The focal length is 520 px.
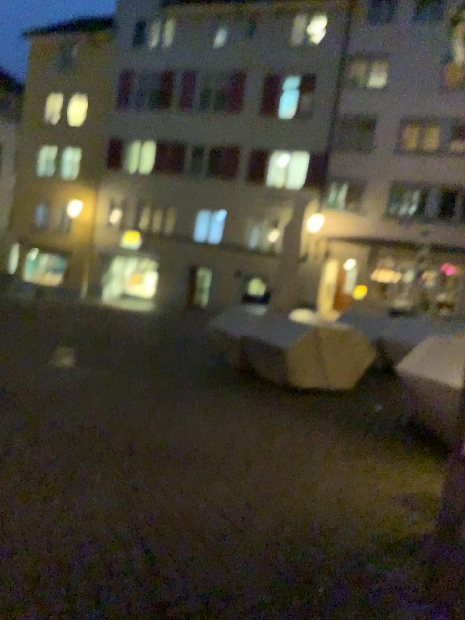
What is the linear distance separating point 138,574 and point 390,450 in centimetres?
248

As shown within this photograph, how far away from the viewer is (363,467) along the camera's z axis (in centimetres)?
365

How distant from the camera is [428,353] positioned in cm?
473

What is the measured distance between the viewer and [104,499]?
281 centimetres

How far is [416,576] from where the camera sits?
2.37 meters

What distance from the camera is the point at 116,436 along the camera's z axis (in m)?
3.82

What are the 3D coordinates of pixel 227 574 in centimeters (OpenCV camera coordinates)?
(-2, 116, 224)

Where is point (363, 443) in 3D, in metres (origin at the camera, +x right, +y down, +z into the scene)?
(1.05, 1.11, 4.17)

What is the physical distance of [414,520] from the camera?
9.55 feet

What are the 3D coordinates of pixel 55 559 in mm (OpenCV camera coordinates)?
(-744, 1084, 2217)

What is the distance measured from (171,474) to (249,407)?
5.80ft

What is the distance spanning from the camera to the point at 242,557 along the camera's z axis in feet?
7.83

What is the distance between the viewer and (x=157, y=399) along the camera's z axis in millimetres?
4828

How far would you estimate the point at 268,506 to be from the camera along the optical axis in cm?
294

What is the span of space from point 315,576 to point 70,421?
7.88 feet

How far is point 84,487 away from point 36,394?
1954 mm
